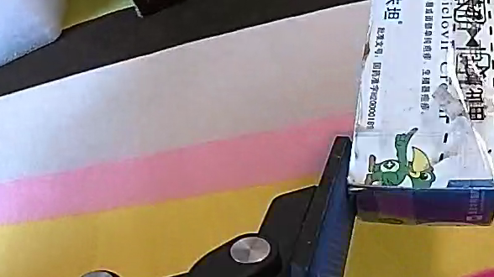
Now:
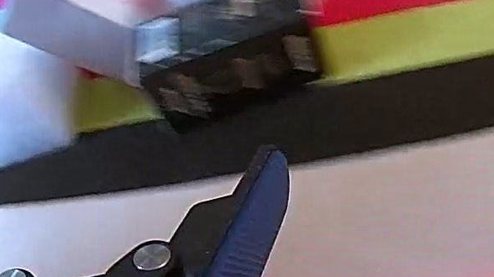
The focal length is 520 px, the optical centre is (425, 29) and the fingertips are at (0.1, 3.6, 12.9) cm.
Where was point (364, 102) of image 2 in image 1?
out of view
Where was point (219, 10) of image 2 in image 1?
out of view
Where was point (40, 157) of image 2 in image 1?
[28, 54]
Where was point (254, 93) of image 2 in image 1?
out of view
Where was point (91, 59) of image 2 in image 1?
out of view
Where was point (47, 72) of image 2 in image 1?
out of view
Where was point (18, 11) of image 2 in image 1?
out of view
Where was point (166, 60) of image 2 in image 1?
out of view
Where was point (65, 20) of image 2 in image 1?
out of view
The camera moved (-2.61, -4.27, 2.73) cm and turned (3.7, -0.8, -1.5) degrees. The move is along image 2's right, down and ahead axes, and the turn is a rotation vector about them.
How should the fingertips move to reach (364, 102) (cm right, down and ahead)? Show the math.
Same point in image 1: out of view, so can't triangulate
Estimated depth ≈ 22.1 cm
Right of the camera = (x - centre x) * depth / focal length = (364 - 425) * 22.1 / 520 = -2.6 cm
Down from the camera = (y - centre y) * depth / focal length = (102 - 29) * 22.1 / 520 = 3.1 cm
From the fingertips = (right, down, depth) - fingertips = (-2.6, 3.1, 22.1) - (0.1, 3.6, 12.9) = (-2.7, -0.5, 9.2) cm
Between the fingers? no
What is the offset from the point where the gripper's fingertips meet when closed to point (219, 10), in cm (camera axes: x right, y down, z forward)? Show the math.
Same point in image 1: out of view, so can't triangulate
Estimated depth ≈ 21.6 cm
Right of the camera ≈ -9.1 cm
Down from the camera ≈ -0.8 cm
From the fingertips = (right, down, depth) - fingertips = (-9.1, -0.8, 21.6) - (0.1, 3.6, 12.9) = (-9.2, -4.4, 8.7) cm
Between the fingers? no
